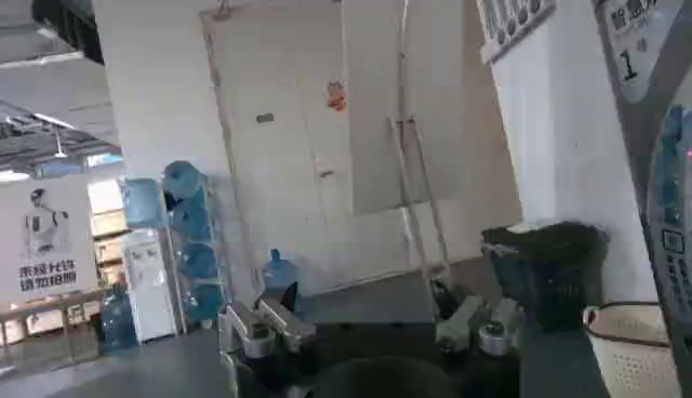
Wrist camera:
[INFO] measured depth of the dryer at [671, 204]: 36.9 cm
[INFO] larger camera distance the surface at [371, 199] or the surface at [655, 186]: The surface at [371, 199]
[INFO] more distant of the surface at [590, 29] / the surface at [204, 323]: The surface at [204, 323]
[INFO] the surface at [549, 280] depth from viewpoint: 165.2 cm
